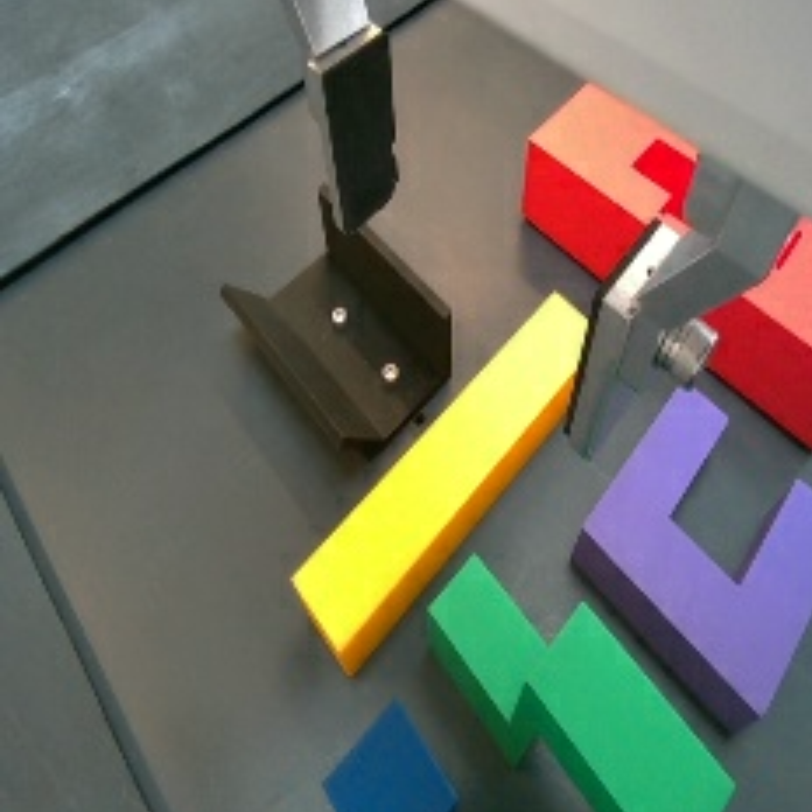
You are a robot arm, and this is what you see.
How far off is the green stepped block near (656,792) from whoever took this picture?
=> Approximately 16.5 centimeters.
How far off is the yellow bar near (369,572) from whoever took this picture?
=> Approximately 26.1 centimeters.
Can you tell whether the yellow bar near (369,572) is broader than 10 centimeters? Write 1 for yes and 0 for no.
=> 0
